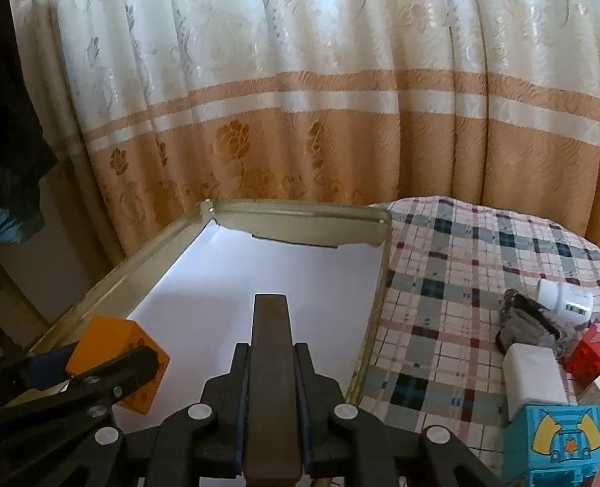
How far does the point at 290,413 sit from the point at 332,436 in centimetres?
1.5

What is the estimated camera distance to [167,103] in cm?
56.1

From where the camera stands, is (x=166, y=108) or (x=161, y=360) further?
(x=166, y=108)

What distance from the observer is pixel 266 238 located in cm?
31.2

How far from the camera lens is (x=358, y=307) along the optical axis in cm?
21.9

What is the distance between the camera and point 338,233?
283 mm

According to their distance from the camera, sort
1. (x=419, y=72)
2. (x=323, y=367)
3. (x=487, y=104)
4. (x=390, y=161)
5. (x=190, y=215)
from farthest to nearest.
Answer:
(x=390, y=161)
(x=419, y=72)
(x=487, y=104)
(x=190, y=215)
(x=323, y=367)

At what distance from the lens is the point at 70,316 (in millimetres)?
168

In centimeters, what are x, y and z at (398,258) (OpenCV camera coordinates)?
(9.6, 1.4, 28.7)

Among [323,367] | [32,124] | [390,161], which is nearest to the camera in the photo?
[323,367]

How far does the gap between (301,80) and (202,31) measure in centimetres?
22.9

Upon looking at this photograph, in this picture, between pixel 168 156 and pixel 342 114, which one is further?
pixel 168 156

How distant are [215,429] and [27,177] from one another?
734 millimetres

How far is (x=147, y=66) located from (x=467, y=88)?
0.598 meters

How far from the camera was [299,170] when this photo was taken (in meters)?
0.488

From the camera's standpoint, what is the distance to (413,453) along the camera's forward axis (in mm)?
60

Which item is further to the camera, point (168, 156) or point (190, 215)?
point (168, 156)

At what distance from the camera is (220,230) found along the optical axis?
1.050 feet

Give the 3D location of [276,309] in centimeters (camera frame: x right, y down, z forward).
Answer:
(-1.0, 2.9, 13.3)

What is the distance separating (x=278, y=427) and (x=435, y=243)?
27.9 cm

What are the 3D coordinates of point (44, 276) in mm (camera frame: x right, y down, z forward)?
(-1010, 104, 895)

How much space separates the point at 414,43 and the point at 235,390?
458mm

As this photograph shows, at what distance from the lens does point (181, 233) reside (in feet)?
0.940
